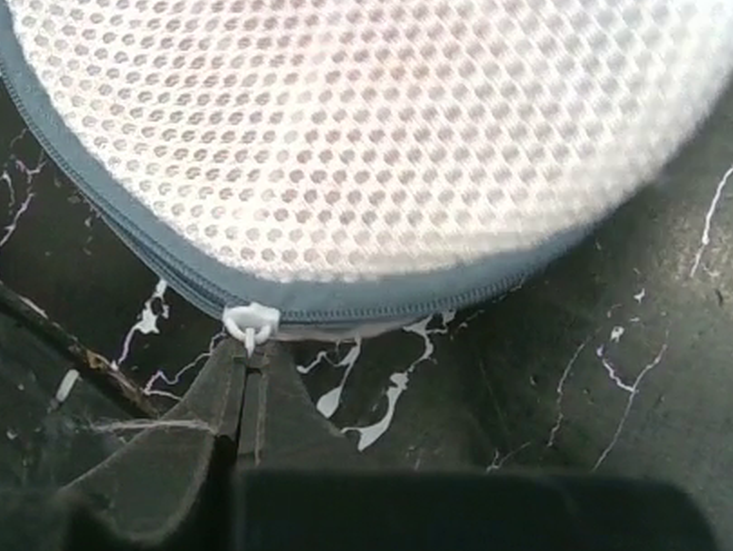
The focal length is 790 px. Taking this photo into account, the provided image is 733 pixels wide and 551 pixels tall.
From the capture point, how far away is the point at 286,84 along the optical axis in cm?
14.5

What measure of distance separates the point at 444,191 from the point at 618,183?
0.036m

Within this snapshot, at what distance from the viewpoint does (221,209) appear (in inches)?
5.51

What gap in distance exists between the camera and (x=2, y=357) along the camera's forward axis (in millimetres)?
317

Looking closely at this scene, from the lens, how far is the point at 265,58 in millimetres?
145

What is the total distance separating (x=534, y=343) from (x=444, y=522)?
226mm

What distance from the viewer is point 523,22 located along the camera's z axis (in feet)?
0.470

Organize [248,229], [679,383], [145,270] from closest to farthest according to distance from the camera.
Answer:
[248,229], [679,383], [145,270]

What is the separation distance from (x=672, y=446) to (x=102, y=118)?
0.611 feet

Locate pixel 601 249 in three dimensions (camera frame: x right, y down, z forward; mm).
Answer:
(72, -8, 252)

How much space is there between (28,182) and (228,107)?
21.3 cm

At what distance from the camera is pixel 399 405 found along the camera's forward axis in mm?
264

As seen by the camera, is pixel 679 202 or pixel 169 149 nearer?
pixel 169 149

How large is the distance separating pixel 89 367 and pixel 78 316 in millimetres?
21

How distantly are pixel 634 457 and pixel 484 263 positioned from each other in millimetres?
128

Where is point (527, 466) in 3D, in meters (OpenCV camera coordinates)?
(0.049, 0.059, 0.250)

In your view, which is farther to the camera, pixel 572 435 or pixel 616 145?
pixel 572 435

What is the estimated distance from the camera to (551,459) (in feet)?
0.815

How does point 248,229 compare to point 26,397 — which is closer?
point 248,229

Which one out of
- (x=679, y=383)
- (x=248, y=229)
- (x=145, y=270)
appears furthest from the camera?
(x=145, y=270)

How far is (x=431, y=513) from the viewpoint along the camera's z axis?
0.109 ft

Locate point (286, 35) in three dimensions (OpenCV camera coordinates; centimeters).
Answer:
(-1.5, -4.5, 14.6)

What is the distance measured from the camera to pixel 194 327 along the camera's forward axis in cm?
28.9
